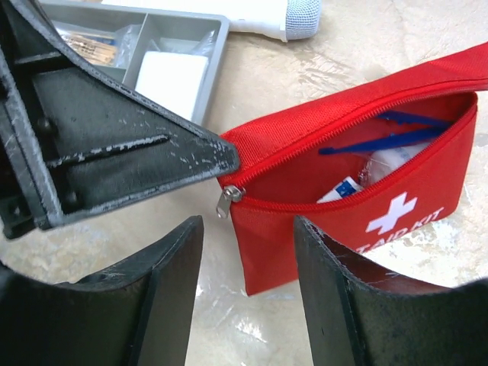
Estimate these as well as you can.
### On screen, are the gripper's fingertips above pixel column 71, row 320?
Yes.

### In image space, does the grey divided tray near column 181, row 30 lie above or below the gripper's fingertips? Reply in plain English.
The grey divided tray near column 181, row 30 appears above the gripper's fingertips in the frame.

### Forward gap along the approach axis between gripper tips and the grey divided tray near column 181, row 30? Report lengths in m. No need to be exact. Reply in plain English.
I'd say 0.24 m.

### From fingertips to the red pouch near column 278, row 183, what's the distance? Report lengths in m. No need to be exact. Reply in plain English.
I'd put it at 0.04 m.

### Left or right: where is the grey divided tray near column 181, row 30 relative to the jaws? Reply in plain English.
Left for the grey divided tray near column 181, row 30.

